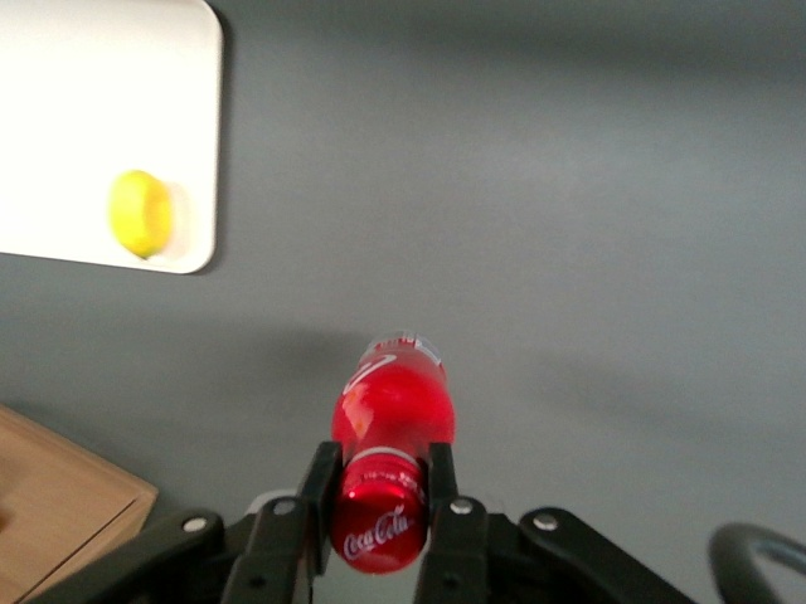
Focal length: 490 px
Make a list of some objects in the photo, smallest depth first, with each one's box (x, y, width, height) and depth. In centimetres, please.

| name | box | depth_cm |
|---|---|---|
| yellow lemon | [108, 170, 65, 89] | 45.1 |
| brown wooden box | [0, 405, 157, 199] | 46.2 |
| white tray | [0, 0, 223, 273] | 48.3 |

